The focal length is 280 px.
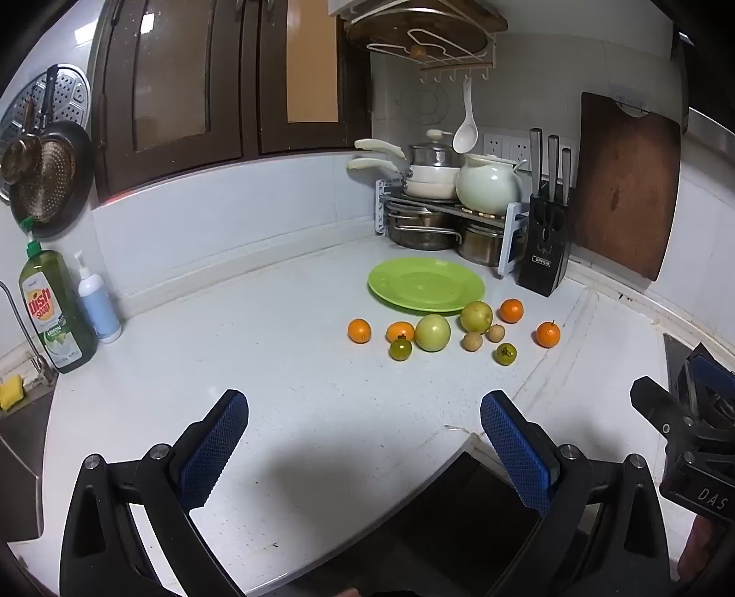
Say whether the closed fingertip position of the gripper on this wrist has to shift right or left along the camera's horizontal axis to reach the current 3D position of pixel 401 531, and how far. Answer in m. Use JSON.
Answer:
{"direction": "right", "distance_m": 0.034}

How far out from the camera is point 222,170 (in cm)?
48.9

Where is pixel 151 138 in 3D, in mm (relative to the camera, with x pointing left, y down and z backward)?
(467, -379, -398)

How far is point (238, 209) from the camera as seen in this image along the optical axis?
0.553 meters

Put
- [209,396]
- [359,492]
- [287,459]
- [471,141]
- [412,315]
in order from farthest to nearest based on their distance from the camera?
[471,141], [412,315], [209,396], [287,459], [359,492]

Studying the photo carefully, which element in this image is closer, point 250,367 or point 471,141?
point 250,367

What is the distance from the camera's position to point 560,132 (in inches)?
18.00

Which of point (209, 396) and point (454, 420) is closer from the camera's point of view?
point (454, 420)

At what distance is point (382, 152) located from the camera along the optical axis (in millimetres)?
730

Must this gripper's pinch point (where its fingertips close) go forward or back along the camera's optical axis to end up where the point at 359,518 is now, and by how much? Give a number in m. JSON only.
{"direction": "forward", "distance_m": 0.061}

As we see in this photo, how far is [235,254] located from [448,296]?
1.536 feet

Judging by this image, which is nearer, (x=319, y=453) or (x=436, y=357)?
(x=319, y=453)

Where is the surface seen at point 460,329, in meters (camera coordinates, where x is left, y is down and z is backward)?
(-0.147, 0.028, -0.417)

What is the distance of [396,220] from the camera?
0.708 m

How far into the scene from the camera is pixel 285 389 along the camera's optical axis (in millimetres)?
323

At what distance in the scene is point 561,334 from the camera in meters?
0.395

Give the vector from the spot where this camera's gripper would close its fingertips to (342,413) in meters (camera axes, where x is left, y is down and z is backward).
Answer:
(0.023, 0.075, -0.162)

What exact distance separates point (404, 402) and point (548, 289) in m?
0.414

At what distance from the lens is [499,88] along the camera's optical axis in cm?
51.4

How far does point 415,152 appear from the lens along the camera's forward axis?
0.633 metres

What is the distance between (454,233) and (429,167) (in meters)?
0.177

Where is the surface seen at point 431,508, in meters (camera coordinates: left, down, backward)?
(-0.064, 0.189, -0.218)

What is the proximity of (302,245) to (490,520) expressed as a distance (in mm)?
670

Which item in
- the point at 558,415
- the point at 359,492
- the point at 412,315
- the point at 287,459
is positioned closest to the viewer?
the point at 359,492

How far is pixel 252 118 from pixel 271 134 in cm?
6.7

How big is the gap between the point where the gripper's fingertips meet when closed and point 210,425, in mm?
73

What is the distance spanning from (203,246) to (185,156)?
0.718ft
